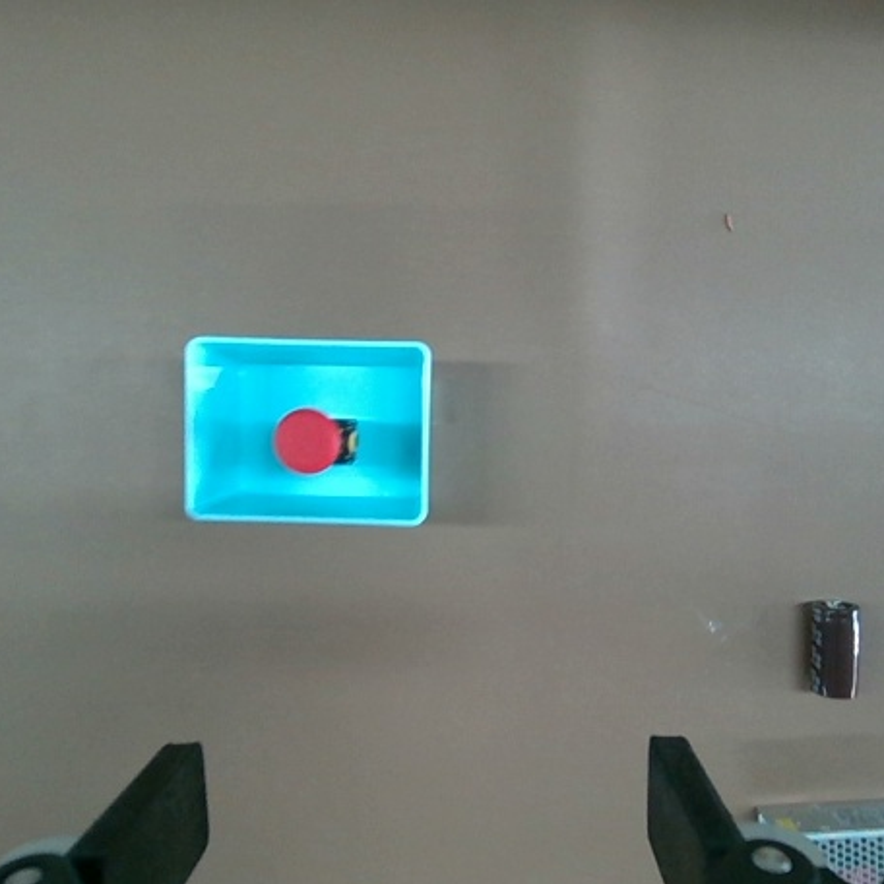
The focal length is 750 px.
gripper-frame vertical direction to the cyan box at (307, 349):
up
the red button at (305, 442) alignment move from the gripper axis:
left by 9 centimetres and up by 6 centimetres
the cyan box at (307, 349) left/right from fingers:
left by 10 centimetres
